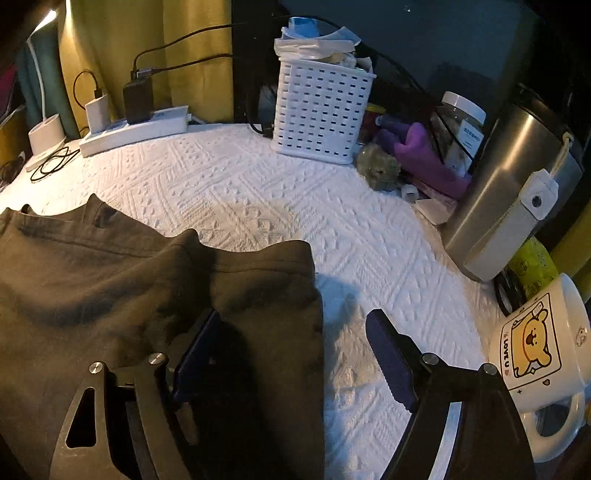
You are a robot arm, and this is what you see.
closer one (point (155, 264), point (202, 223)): point (155, 264)
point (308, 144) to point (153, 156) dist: 18.7 centimetres
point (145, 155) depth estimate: 22.4 centimetres
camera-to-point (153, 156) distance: 22.3 centimetres
